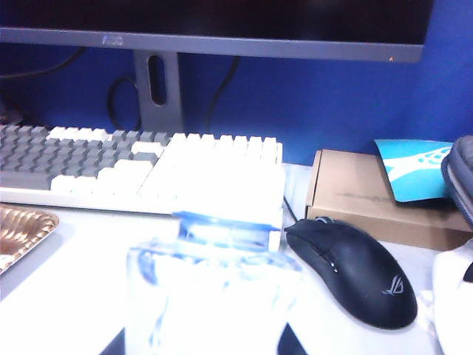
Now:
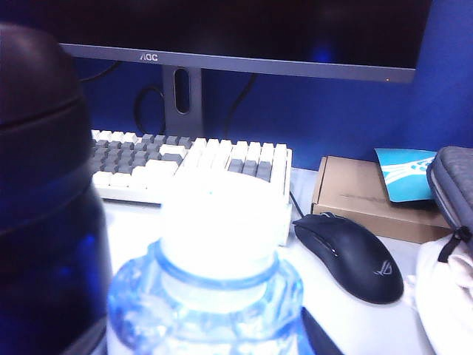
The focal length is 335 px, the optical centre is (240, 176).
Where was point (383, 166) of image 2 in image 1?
[386, 160]
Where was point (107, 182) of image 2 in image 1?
[68, 188]
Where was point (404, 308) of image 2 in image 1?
[419, 334]
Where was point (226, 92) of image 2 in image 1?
[207, 80]
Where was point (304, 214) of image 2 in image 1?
[298, 218]
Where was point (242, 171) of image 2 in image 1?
hidden
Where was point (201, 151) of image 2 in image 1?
[178, 147]
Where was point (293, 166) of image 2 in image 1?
[283, 161]
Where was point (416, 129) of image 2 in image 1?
[420, 117]
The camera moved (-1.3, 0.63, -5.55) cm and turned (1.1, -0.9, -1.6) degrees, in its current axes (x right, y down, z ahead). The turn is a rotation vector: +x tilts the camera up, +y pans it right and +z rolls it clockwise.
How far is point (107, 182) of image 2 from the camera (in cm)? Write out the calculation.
In image 1: (68, 188)
Lens distortion: small
Corrected for the turn = (68, 188) rotated by (-1.1, 0.9, 1.6) degrees = (74, 190)
Shift in x = 74 − 107 = -33 px
Pixels from centre = 74 − 240 = -166 px
Depth = (focal length × move right − pixels from centre × move ahead) ÷ shift = (335 × (-1.3) − (-166) × (-5.55)) ÷ (-33) = (-435.5 − 921.3) ÷ (-33) = -1356.8 ÷ (-33) = 41.1 cm
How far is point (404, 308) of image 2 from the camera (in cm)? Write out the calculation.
In image 1: (419, 334)
Lens distortion: small
Corrected for the turn = (419, 334) rotated by (-1.1, 0.9, 1.6) degrees = (423, 348)
Shift in y = 348 − 308 = 40 px
Pixels from centre = 348 − 176 = 172 px
Depth = (focal length × move down − pixels from centre × move ahead) ÷ shift = (335 × 0.63 − 172 × (-5.55)) ÷ 40 = (211.05 − (-954.6)) ÷ 40 = 1165.65 ÷ 40 = 29.1 cm
